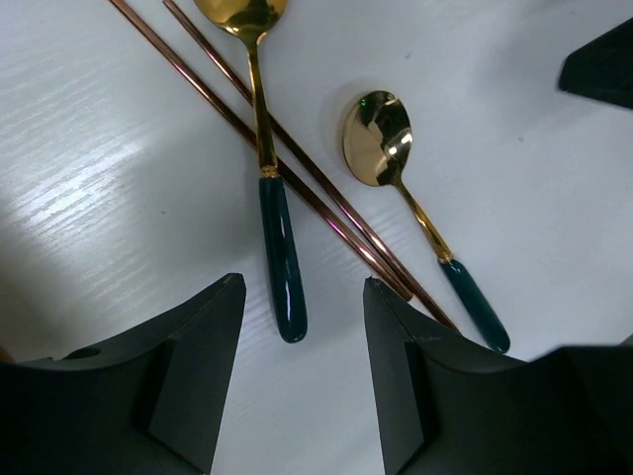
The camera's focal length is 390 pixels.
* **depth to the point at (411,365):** 0.07 m.
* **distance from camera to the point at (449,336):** 0.09 m.
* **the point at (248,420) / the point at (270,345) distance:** 0.04 m.
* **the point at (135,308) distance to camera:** 0.17 m.
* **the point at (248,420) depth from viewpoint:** 0.21 m.
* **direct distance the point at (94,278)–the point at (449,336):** 0.15 m.
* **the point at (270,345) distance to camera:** 0.20 m.
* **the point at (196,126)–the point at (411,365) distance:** 0.14 m.
